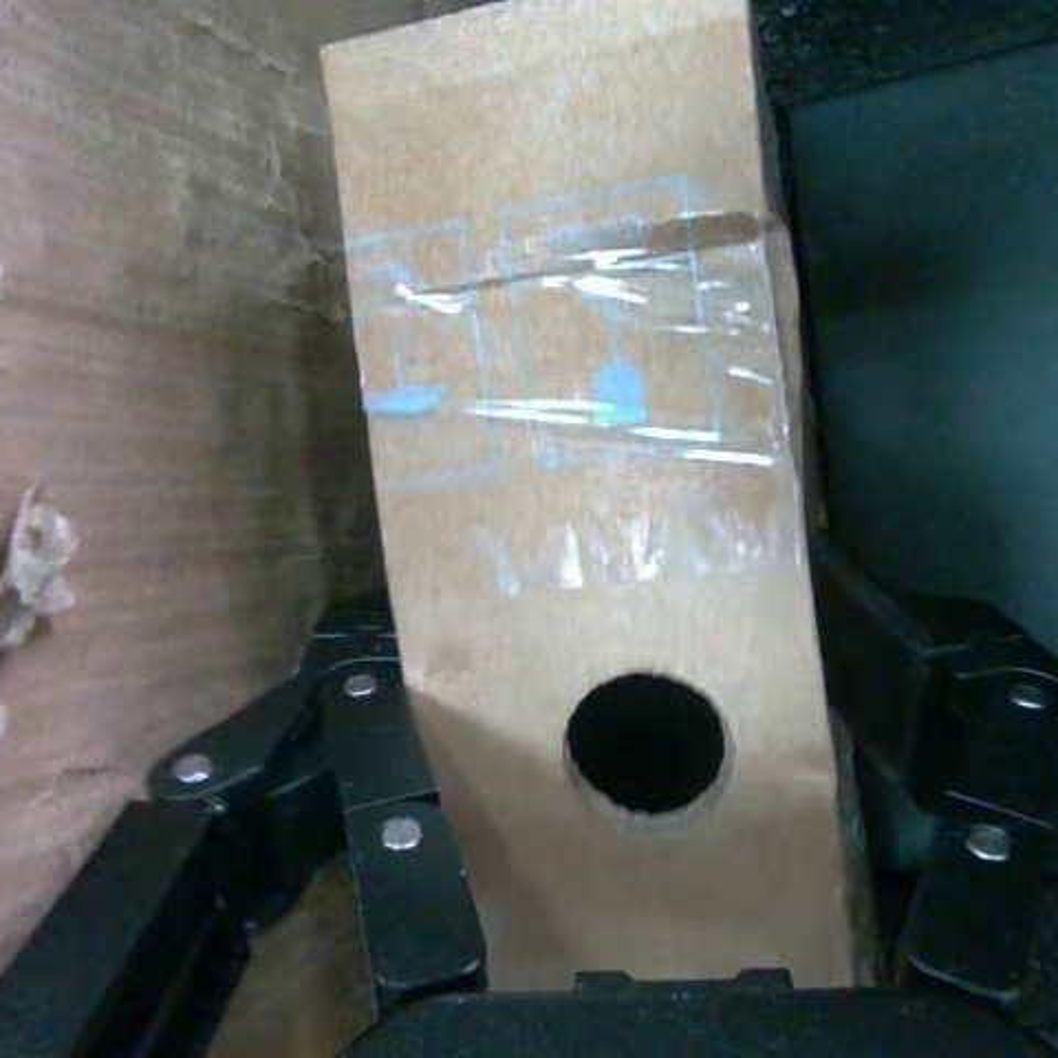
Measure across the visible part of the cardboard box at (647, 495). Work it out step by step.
True size: about 5.5 cm
Opposite edges: (381, 525), (800, 479)
Size in the image = sqrt((800 - 381)^2 + (525 - 479)^2) = 422 px
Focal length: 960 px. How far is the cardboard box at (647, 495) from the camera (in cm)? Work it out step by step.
Distance from the camera = focal length * true size / size in the image = 960 * 5.5 / 422 = 12.5 cm
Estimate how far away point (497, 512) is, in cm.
12.6
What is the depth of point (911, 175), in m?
0.22
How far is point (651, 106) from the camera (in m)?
0.12
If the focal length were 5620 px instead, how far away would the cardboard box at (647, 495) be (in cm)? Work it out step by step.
Distance from the camera = focal length * true size / size in the image = 5620 * 5.5 / 422 = 73.2 cm
